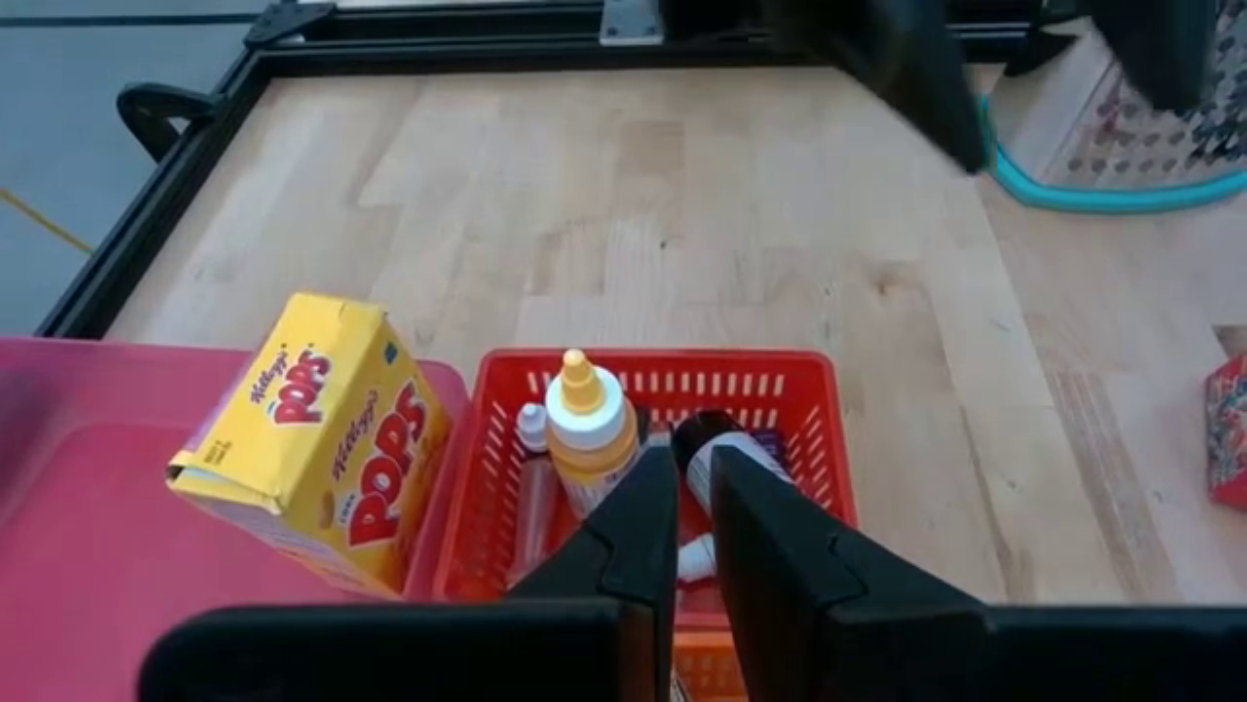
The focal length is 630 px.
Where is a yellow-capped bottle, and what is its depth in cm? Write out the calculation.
Pixel: (591, 416)
Edges: (548, 435), (635, 430)
Apparent size = sqrt((635 - 548)**2 + (435 - 430)**2) = 87 px
True size ~ 3.1 cm
Distance from the camera = focal length * true size / apparent size = 630 * 3.1 / 87 = 22.4 cm
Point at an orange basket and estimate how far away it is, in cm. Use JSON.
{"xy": [772, 387], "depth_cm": 28.3}
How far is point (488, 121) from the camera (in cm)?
46.8
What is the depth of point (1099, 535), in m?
0.273
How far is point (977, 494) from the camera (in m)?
0.288
